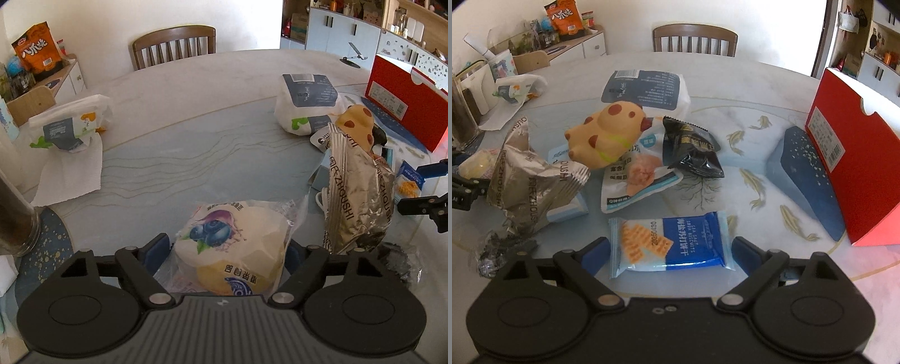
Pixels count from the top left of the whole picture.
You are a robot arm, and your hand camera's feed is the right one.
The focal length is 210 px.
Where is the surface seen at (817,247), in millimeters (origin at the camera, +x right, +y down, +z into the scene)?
(132, 51, 151)

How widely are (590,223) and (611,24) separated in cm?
122.0

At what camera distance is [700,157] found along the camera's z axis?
7.11 inches

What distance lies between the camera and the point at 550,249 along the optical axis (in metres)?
0.152

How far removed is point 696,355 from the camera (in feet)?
0.121

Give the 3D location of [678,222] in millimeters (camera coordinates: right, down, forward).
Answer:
(5, 22, 145)

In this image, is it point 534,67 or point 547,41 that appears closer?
point 534,67

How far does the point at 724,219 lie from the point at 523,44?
3.379 ft

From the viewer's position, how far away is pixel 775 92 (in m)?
0.343

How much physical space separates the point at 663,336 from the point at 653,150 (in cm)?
18.6

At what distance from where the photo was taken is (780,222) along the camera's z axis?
169mm

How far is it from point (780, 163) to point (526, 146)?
262 mm

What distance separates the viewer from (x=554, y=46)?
2.238ft

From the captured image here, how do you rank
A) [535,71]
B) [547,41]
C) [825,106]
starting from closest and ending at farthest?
[825,106] → [535,71] → [547,41]

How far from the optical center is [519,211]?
133mm

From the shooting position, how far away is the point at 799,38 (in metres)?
0.803

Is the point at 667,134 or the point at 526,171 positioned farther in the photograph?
the point at 667,134
